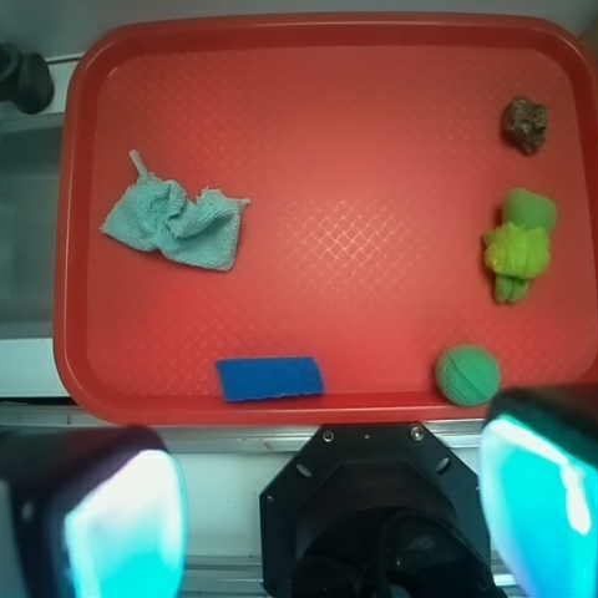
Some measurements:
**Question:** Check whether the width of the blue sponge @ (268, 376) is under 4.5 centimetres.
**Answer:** yes

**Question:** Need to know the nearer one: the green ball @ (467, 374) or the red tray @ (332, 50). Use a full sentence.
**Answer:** Of the green ball @ (467, 374) and the red tray @ (332, 50), the one in front from the camera's view is the green ball.

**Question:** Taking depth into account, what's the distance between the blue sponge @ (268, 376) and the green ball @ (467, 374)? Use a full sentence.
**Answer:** The straight-line distance between the blue sponge @ (268, 376) and the green ball @ (467, 374) is 131 millimetres.

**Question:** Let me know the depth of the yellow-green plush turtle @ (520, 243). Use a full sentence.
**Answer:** The yellow-green plush turtle @ (520, 243) has a depth from the camera of 271 millimetres.

